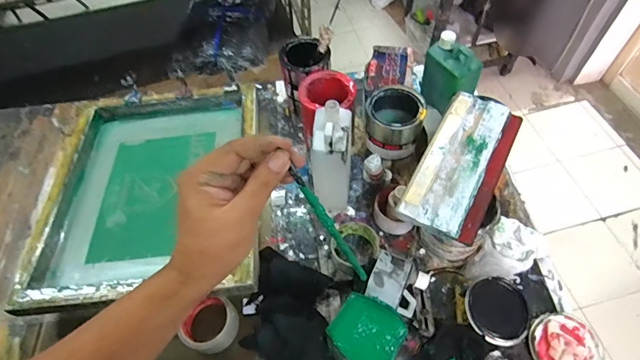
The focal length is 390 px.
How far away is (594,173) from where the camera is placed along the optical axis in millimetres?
1797

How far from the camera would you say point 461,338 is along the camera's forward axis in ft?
1.950

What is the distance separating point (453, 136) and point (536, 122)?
1.627 meters

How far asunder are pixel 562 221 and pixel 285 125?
134.5 centimetres

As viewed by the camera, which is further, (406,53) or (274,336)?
(406,53)

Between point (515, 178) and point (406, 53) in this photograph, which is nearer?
point (406, 53)

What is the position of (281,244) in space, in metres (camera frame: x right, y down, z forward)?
(-0.076, 0.125, 0.756)

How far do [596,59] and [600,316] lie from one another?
4.262ft

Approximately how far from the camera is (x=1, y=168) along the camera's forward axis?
3.020ft

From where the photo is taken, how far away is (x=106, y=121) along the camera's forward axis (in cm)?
93.8

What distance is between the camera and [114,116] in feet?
3.086

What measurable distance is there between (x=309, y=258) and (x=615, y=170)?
1.758 meters

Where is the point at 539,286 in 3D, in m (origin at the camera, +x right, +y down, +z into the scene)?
(0.386, 0.188, 0.684)

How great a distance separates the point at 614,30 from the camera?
1.858 meters

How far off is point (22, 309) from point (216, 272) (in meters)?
0.525

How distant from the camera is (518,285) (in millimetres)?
689

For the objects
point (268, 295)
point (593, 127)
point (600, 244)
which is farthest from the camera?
point (593, 127)

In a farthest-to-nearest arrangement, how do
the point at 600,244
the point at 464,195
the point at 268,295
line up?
the point at 600,244
the point at 268,295
the point at 464,195

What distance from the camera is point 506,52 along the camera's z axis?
219.6 centimetres

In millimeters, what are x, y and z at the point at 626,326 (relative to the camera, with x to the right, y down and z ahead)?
(1126, 539, 1429)

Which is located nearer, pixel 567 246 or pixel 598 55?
pixel 567 246

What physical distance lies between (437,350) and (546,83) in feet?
6.690

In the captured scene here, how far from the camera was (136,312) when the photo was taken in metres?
0.306
